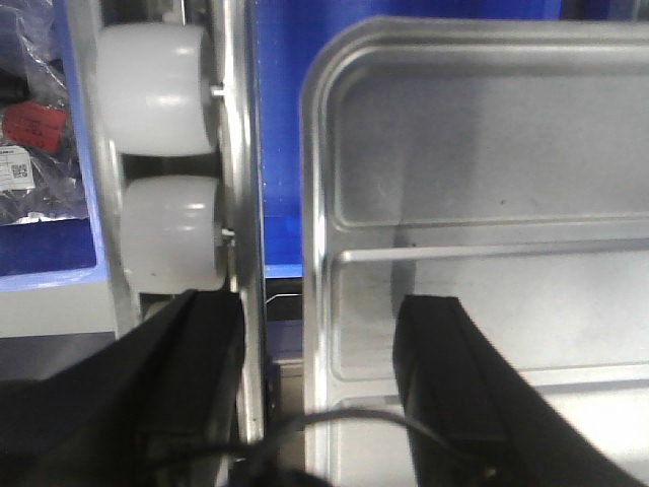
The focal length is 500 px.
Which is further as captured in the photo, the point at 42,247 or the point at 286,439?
the point at 42,247

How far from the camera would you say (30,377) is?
20.6 centimetres

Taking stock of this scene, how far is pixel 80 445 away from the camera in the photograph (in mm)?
62

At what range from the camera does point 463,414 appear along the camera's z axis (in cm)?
7.7

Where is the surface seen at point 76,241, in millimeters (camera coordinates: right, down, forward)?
(-267, 22, 562)

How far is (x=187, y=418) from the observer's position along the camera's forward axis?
0.079 m

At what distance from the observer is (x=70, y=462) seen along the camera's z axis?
0.196ft

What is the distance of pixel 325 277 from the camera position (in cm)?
12.6

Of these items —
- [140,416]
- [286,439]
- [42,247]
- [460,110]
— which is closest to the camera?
[140,416]

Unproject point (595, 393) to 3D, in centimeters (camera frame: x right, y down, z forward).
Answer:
(8.6, 5.2, 15.4)

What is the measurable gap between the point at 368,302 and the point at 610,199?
0.068 m

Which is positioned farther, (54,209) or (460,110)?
(54,209)

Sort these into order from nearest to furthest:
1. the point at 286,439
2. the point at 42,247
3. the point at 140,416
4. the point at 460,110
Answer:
the point at 140,416
the point at 460,110
the point at 286,439
the point at 42,247

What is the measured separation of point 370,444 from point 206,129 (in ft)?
0.345

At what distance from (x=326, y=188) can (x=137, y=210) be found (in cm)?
5.6

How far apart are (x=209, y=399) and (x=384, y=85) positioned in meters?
0.073

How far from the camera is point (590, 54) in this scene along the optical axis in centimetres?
11.3

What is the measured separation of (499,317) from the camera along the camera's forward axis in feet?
0.461

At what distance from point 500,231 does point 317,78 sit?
6.2 cm

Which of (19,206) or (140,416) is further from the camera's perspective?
(19,206)

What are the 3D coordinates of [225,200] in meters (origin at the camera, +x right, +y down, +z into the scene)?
(-0.026, -0.006, 0.146)

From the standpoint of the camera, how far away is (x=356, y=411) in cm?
14.6
